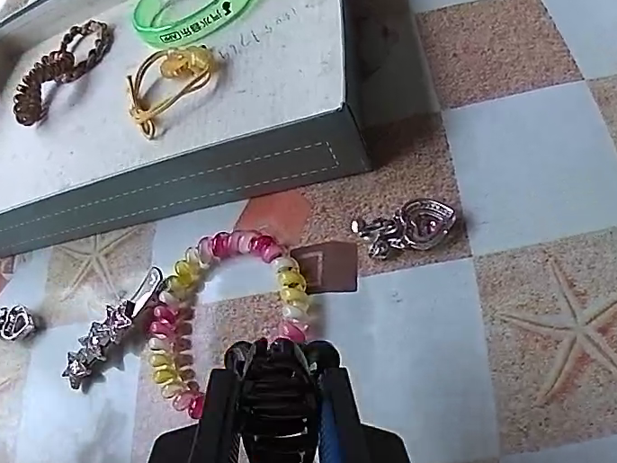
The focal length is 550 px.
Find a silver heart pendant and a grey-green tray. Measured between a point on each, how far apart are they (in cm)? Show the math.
Silver heart pendant: at (411, 223), depth ≈ 18.5 cm
Grey-green tray: at (146, 196), depth ≈ 22.4 cm
Gap in the image plane ≈ 10.1 cm
Depth gap = 22.4 − 18.5 = 3.9 cm
Distance = √(gap in the image plane² + depth gap²) = √(10.1² + 3.9²) = 10.8 cm
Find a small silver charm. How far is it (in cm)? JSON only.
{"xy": [11, 324], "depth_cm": 24.2}
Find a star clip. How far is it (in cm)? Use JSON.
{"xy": [105, 342], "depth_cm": 21.2}
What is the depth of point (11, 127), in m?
0.337
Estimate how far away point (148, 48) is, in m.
0.308
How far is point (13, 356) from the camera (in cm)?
23.8
